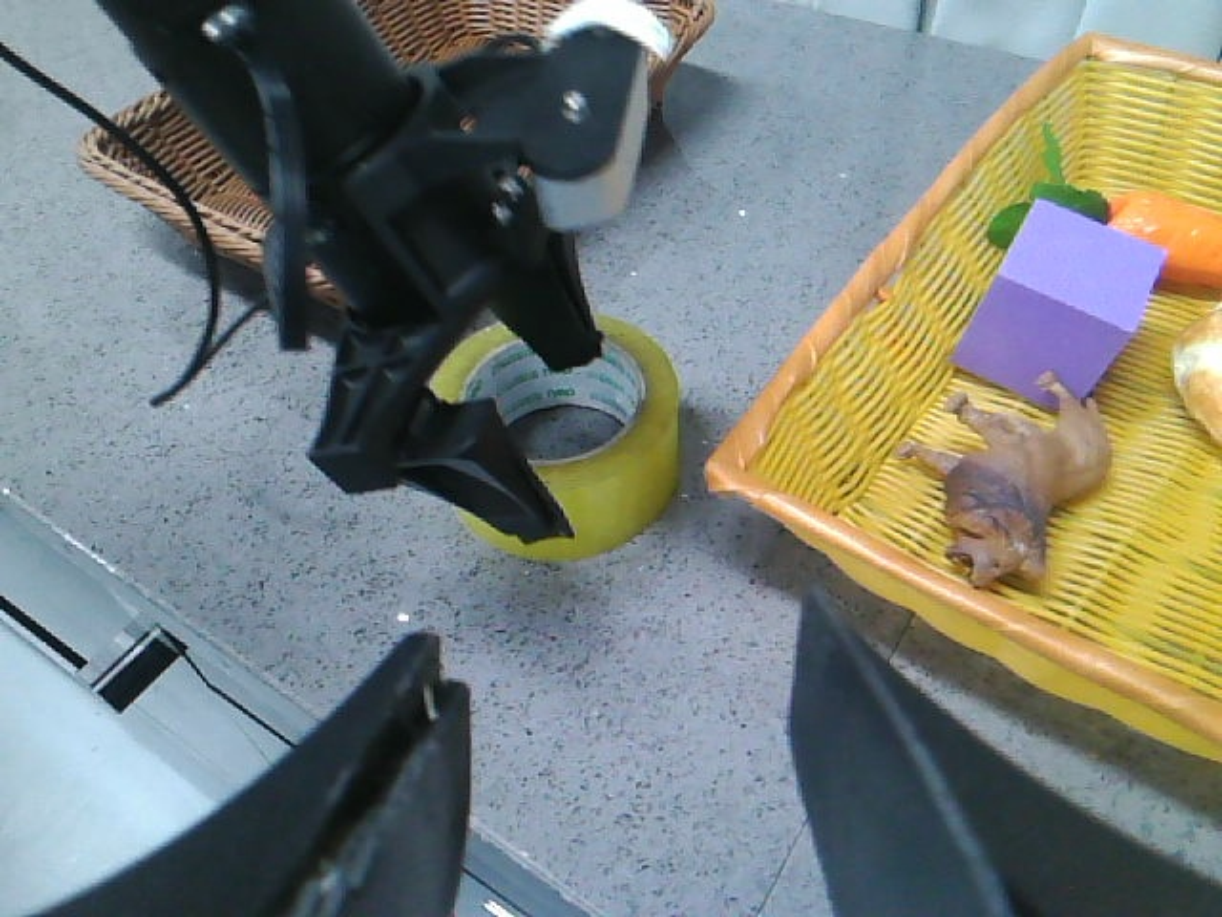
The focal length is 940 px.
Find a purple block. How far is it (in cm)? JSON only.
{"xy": [1062, 306], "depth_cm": 39.4}
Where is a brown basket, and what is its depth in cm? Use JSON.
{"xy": [443, 39], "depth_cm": 70.0}
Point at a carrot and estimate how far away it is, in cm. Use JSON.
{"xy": [1180, 228], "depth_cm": 45.3}
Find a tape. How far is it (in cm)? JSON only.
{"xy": [613, 488], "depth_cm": 38.1}
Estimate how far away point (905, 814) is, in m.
0.078
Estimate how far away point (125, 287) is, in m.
0.551
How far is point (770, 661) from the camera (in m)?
0.369
